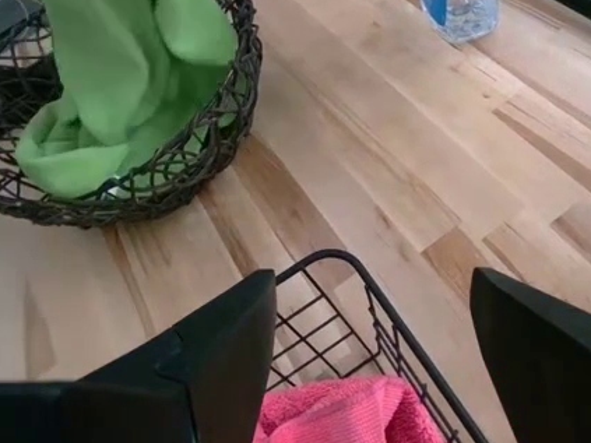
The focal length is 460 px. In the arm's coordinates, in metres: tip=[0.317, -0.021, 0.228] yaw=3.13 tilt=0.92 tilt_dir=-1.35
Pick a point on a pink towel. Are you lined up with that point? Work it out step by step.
Pink towel: at (351, 419)
Where the gripper would land if lowered vertically: (434, 376)
Offset right in the image ≈ -0.049 m
Offset up in the image ≈ -0.013 m
Image right, in the arm's axes = (cos(yaw), sin(yaw)) = (cos(3.13), sin(3.13)) = (-1.000, 0.012)
Image up, in the arm's axes = (-sin(yaw), cos(yaw)) = (-0.012, -1.000)
Move = offset right × image right + offset up × image up = -0.049 × (-1.000, 0.012) + (-0.013) × (-0.012, -1.000) = (0.049, 0.012) m
Target = tip + move = (0.317, -0.021) + (0.049, 0.012) = (0.366, -0.009) m
Distance to move = √(0.049² + 0.012²) = 0.050 m
Lined up (within 0.02 m)? 0.050 ≥ 0.02, so no
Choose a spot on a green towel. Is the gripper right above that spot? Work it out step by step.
Green towel: at (143, 34)
Where the gripper would land if lowered vertically: (434, 376)
Offset right in the image ≈ -0.216 m
Offset up in the image ≈ 0.286 m
Image right, in the arm's axes = (cos(yaw), sin(yaw)) = (cos(3.13), sin(3.13)) = (-1.000, 0.012)
Image up, in the arm's axes = (-sin(yaw), cos(yaw)) = (-0.012, -1.000)
Move = offset right × image right + offset up × image up = -0.216 × (-1.000, 0.012) + 0.286 × (-0.012, -1.000) = (0.213, -0.289) m
Target = tip + move = (0.317, -0.021) + (0.213, -0.289) = (0.530, -0.310) m
Distance to move = √(0.213² + (-0.289)²) = 0.359 m
Lined up (within 0.02 m)? 0.359 ≥ 0.02, so no
